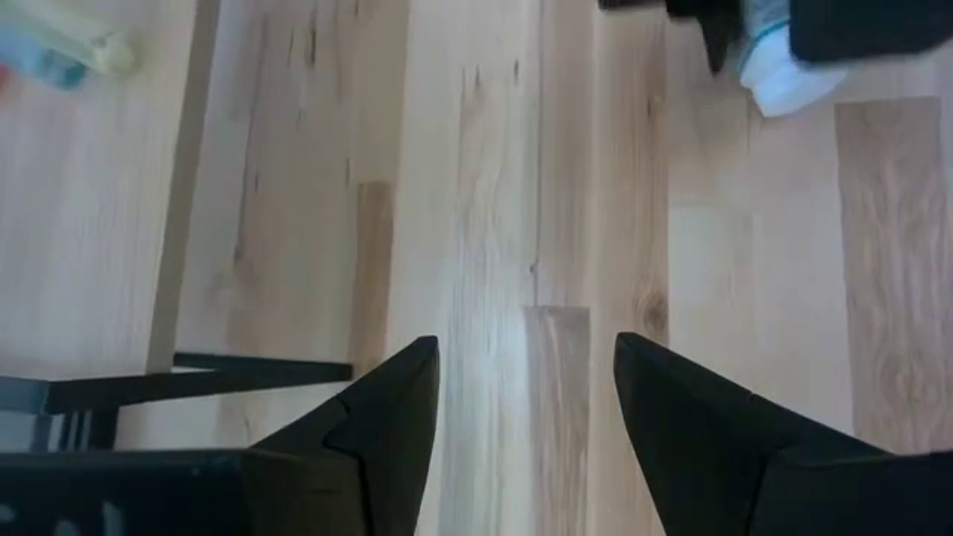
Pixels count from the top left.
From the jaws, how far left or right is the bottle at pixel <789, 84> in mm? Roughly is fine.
152 mm to the right
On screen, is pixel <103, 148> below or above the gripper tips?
above
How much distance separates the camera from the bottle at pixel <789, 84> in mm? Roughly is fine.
252 mm
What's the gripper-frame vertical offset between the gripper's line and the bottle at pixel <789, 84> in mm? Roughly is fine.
63 mm up
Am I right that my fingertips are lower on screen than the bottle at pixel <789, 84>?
yes
